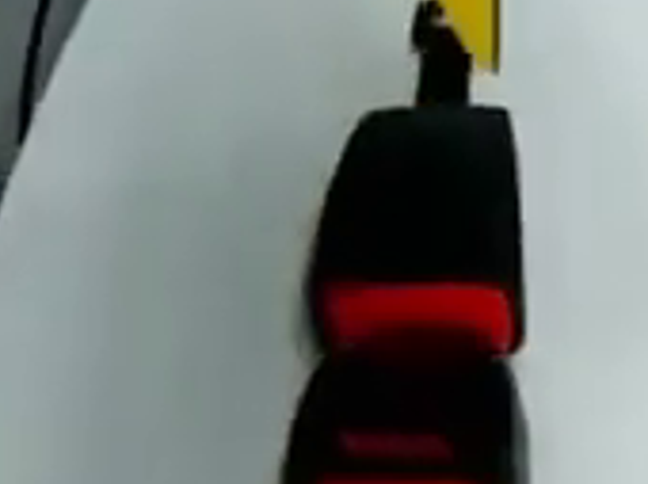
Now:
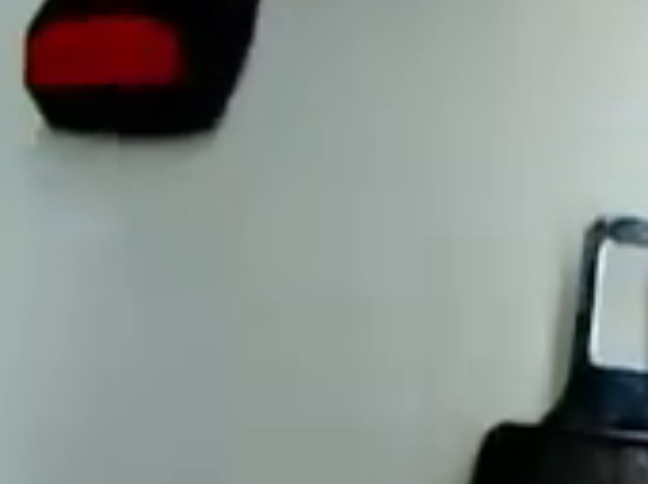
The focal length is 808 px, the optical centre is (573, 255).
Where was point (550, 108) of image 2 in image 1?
out of view
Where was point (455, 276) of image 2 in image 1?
out of view
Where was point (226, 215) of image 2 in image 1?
out of view
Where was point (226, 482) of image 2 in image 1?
out of view
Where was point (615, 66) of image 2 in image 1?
out of view
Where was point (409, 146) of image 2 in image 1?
out of view
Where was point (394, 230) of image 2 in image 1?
out of view
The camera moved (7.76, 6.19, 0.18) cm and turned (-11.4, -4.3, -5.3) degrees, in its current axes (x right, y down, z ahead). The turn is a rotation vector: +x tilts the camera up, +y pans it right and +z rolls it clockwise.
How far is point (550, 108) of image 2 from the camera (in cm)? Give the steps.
Same point in image 1: out of view, so can't triangulate
Depth by eye ≈ 17.8 cm
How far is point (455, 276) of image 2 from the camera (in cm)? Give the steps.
Same point in image 1: out of view, so can't triangulate
Depth by eye ≈ 15.9 cm
